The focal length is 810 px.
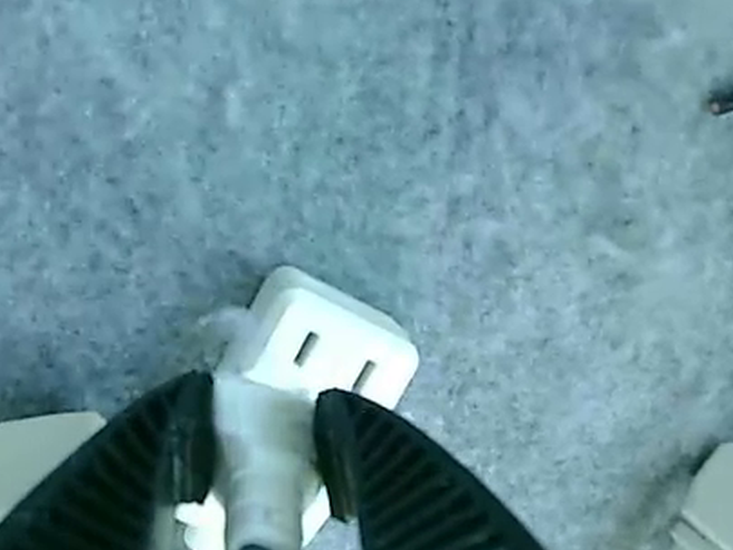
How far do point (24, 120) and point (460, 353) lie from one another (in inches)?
3.28

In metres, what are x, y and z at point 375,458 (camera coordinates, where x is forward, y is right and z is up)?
(0.107, 0.001, -0.024)

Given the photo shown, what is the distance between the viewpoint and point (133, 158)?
0.13m

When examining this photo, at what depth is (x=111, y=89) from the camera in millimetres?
122

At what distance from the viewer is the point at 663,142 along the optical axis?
0.14m

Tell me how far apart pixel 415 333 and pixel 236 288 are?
0.03 m

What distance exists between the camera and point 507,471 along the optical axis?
15.9 centimetres

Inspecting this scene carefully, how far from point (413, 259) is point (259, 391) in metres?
0.04

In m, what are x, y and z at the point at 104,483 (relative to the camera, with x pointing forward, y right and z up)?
(0.097, -0.031, -0.025)

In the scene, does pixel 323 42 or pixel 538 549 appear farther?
pixel 323 42

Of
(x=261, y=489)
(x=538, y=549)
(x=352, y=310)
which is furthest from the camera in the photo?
(x=352, y=310)

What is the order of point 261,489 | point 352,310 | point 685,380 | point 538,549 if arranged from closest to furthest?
point 538,549 < point 261,489 < point 352,310 < point 685,380

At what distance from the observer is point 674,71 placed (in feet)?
0.45

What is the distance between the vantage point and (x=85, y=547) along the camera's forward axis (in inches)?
3.51

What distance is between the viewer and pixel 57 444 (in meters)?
0.13

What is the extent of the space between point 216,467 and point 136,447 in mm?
17

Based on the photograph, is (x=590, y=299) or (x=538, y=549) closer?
(x=538, y=549)

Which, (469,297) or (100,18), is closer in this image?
(100,18)

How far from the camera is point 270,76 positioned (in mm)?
125

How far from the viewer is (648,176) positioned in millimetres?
144

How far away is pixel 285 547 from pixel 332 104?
0.218 ft

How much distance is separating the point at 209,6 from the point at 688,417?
0.12 meters

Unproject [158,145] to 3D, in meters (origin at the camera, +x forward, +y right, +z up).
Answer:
(0.126, -0.033, 0.020)
